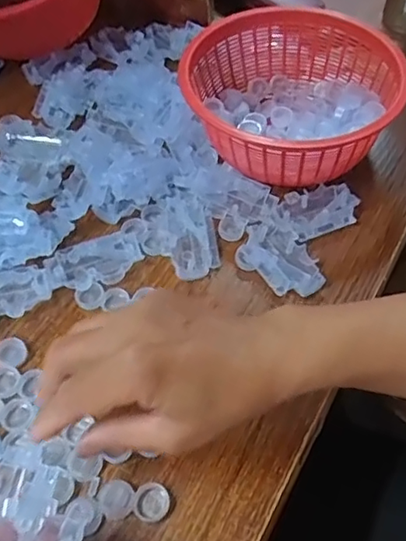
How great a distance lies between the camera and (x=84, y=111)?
547 millimetres

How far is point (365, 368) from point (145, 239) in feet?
0.71

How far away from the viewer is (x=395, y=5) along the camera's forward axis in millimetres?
605

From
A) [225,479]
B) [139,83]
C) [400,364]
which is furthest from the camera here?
[139,83]

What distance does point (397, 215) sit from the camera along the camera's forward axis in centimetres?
46.2

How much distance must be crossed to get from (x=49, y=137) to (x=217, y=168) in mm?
161

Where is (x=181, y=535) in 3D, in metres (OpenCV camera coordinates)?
(-0.011, 0.150, 0.337)

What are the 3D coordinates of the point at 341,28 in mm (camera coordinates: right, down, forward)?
(126, -221, 500)

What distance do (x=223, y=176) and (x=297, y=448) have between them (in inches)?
8.85

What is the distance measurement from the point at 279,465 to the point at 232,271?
0.485 ft

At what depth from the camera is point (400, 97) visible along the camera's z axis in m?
0.43

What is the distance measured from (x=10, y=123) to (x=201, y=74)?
0.18m

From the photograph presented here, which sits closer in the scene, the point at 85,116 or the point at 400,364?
the point at 400,364

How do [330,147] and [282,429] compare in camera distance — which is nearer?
[282,429]

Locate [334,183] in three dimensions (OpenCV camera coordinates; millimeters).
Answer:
(110, -73, 468)

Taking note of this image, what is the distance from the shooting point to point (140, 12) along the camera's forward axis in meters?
0.65

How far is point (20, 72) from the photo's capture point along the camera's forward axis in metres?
0.59

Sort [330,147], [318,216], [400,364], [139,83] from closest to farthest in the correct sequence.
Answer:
[400,364]
[330,147]
[318,216]
[139,83]

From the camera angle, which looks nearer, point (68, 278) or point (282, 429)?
point (282, 429)

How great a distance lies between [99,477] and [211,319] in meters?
0.12

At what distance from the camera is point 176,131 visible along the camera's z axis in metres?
0.49

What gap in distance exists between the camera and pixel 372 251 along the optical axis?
441 mm

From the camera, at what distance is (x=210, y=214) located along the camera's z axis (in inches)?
18.23
